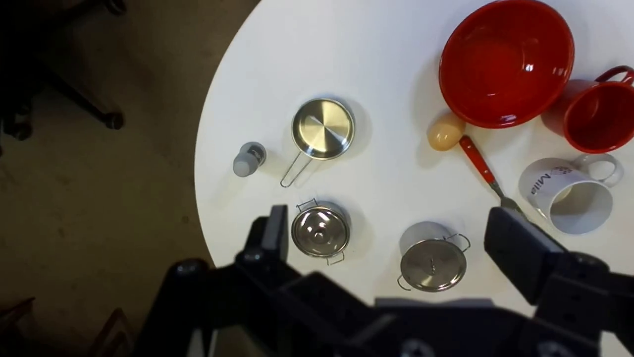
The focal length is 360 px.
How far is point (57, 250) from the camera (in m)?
1.758
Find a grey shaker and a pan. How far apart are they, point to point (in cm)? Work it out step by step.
Grey shaker: pixel (248, 159), depth ~ 55.9 cm
Pan: pixel (323, 129), depth ~ 57.2 cm
Gap in the image plane ~ 12.5 cm
Depth gap = 57.2 - 55.9 = 1.3 cm
Straight-line distance = sqrt(gap in the image plane**2 + depth gap**2) = sqrt(12.5**2 + 1.3**2) = 12.6 cm
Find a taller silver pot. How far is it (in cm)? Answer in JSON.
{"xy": [433, 265], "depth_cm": 53.0}
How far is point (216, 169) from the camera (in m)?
0.643
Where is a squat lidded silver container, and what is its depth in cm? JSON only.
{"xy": [321, 232], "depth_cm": 61.8}
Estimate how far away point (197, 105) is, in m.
1.405
